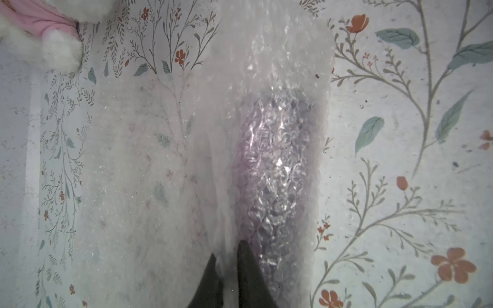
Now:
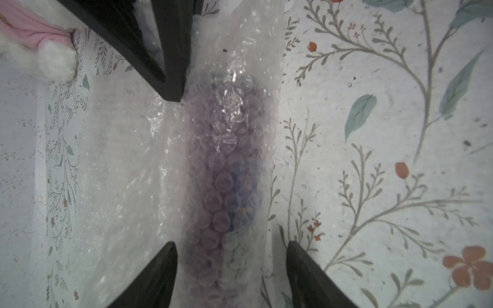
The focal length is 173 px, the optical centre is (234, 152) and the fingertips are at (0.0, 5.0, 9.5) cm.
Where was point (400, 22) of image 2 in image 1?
[408, 58]
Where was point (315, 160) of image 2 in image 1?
[328, 170]
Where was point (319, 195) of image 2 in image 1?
[329, 200]
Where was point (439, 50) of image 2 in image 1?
[438, 86]
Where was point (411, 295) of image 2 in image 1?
[404, 287]
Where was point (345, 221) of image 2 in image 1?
[351, 224]
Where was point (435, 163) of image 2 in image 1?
[429, 178]
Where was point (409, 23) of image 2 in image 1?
[415, 60]
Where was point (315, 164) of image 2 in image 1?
[327, 173]
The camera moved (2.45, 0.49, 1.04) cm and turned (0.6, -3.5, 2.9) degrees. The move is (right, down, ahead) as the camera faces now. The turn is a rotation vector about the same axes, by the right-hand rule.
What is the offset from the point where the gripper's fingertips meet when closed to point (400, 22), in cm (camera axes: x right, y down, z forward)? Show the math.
Same point in image 1: (408, 58)
Lens distortion: small
Corrected for the turn = (408, 58) rotated by (-0.6, 3.5, -2.9) degrees = (424, 45)
Parallax in x = 424 - 400 = 24 px
Pixels from centre = 424 - 234 = 190 px
Depth = (focal length * move right - pixels from centre * move ahead) / parallax = (173 * 2.45 - 190 * 1.04) / 24 = (423.85 - 197.6) / 24 = 226.25 / 24 = 9.4 cm
Right of the camera: about 9.1 cm
Down from the camera: about -6.7 cm
From the fingertips = (right, down, depth) - fingertips = (9.1, -6.7, 9.4) - (0.0, 5.0, 9.5) = (9.1, -11.7, -0.1) cm
Between the fingers? no
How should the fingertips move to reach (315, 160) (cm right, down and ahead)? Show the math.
Same point in image 1: (328, 170)
Lens distortion: small
Corrected for the turn = (328, 170) rotated by (-0.6, 3.5, -2.9) degrees = (343, 167)
Parallax in x = 343 - 315 = 28 px
Pixels from centre = 343 - 234 = 109 px
Depth = (focal length * move right - pixels from centre * move ahead) / parallax = (173 * 2.45 - 109 * 1.04) / 28 = (423.85 - 113.36) / 28 = 310.49 / 28 = 11.1 cm
Right of the camera = (x - centre x) * depth / focal length = (315 - 234) * 11.1 / 173 = 5.2 cm
Down from the camera = (y - centre y) * depth / focal length = (160 - 152) * 11.1 / 173 = 0.5 cm
From the fingertips = (right, down, depth) - fingertips = (5.2, 0.5, 11.1) - (0.0, 5.0, 9.5) = (5.2, -4.5, 1.6) cm
Between the fingers? no
